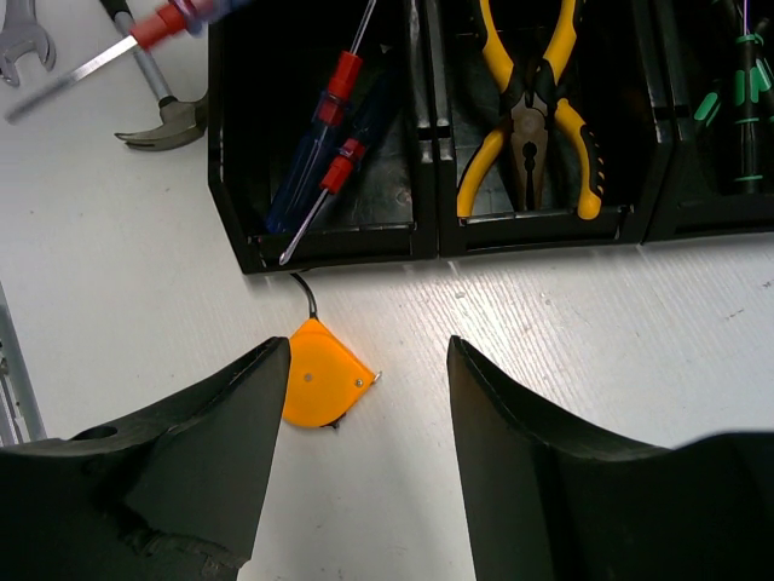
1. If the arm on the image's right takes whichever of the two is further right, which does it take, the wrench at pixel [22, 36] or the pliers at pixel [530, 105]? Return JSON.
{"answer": "the pliers"}
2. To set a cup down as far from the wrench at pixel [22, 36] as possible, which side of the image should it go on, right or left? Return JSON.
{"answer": "right"}
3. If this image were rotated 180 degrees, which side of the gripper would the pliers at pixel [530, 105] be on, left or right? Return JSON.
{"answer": "left"}
